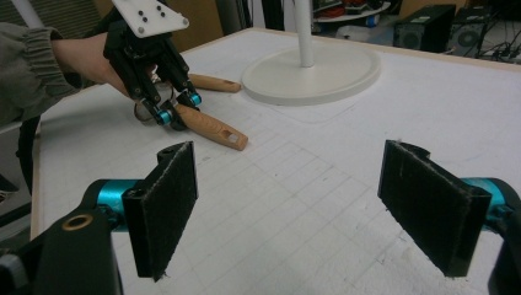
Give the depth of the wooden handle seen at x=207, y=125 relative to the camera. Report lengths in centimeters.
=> 30.1 cm
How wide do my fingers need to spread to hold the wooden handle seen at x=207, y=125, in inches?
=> 0.9 in
